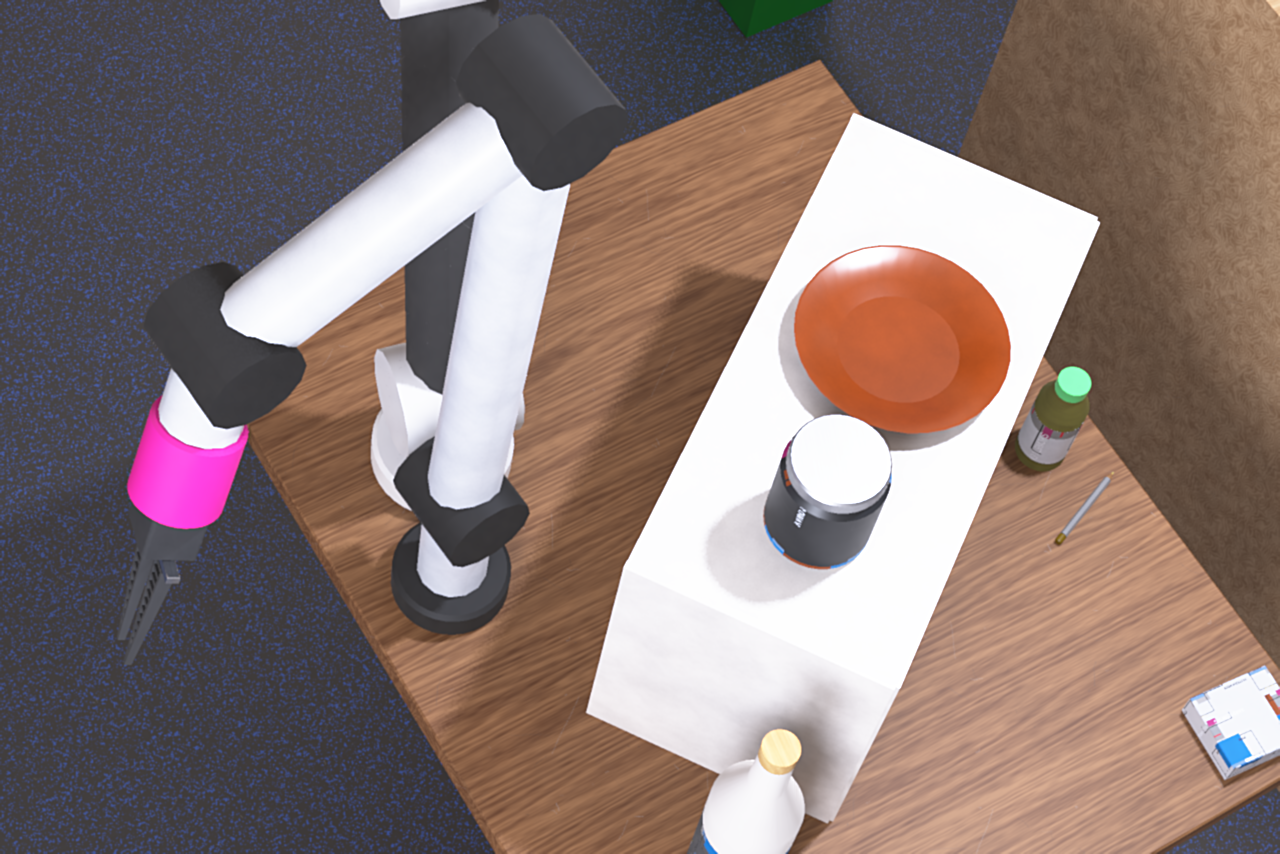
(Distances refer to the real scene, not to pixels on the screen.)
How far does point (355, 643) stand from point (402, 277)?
25.69 inches

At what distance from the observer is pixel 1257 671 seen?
2403mm

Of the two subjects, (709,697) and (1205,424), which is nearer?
(709,697)

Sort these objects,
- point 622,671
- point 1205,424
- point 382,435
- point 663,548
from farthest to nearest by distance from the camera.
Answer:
point 1205,424
point 382,435
point 622,671
point 663,548

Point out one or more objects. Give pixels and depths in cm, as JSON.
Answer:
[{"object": "pencil", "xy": [1083, 509], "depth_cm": 248.8}]

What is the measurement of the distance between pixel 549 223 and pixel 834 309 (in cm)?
42.7

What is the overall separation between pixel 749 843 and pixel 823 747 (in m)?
0.142

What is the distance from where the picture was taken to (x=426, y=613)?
2.325 m

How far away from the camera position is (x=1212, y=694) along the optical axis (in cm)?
238.6

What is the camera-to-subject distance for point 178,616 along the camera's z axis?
9.963 feet

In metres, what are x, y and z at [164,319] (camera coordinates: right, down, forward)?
(-0.331, -0.075, 1.862)

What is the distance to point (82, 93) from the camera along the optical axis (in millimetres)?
3375

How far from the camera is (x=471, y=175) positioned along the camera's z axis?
178.1 cm

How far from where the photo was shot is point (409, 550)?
235.1cm

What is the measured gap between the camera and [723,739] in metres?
2.262

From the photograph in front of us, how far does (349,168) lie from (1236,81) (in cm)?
121.4

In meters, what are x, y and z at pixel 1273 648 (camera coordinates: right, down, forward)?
(0.704, 0.246, 2.978)

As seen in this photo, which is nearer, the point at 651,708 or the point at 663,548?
the point at 663,548
